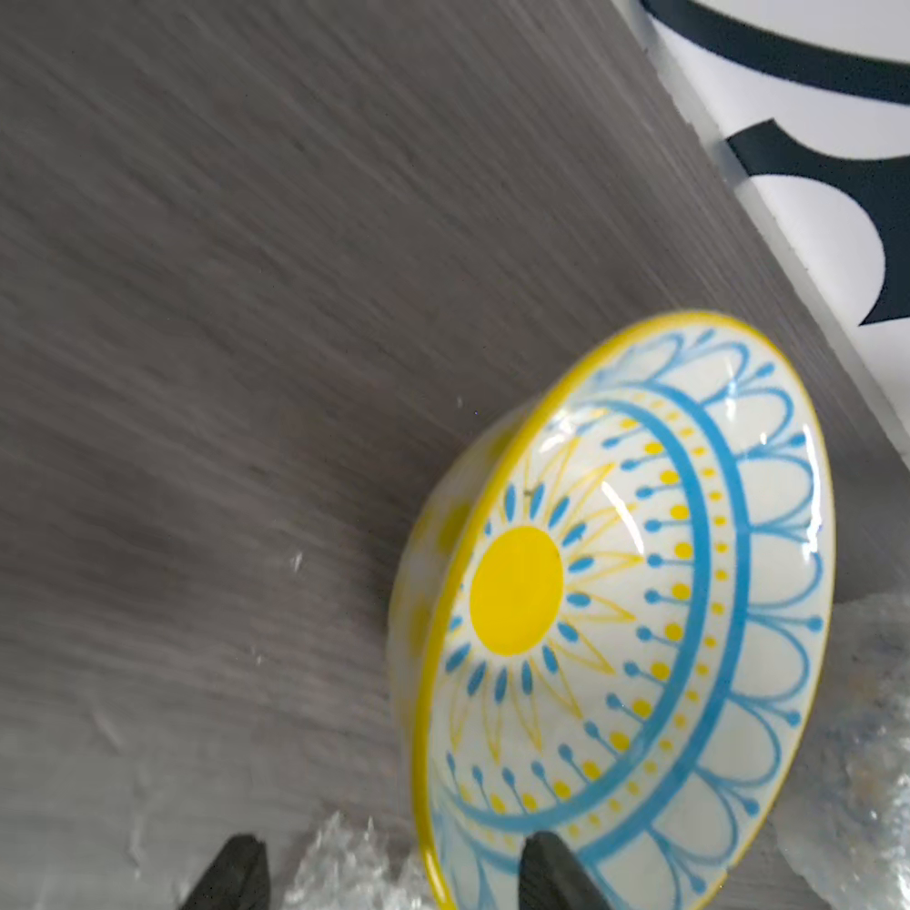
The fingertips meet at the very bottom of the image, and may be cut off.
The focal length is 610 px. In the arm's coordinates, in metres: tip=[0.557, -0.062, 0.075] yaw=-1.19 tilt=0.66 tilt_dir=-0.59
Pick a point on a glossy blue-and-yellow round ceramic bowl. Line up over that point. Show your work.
Glossy blue-and-yellow round ceramic bowl: pixel (630, 607)
Spot straight below the gripper: (264, 756)
Offset right in the image ≈ 0.092 m
Offset up in the image ≈ 0.023 m
Image right, in the arm's axes = (cos(yaw), sin(yaw)) = (cos(-1.19), sin(-1.19)) = (0.372, -0.928)
Image up, in the arm's axes = (-sin(yaw), cos(yaw)) = (0.928, 0.372)
Move = offset right × image right + offset up × image up = 0.092 × (0.372, -0.928) + 0.023 × (0.928, 0.372) = (0.056, -0.077) m
New position = tip + move = (0.557, -0.062) + (0.056, -0.077) = (0.613, -0.139) m
Length of the move = √(0.056² + (-0.077)²) = 0.095 m
Lined up already (within 0.02 m)? 0.095 ≥ 0.02, so no
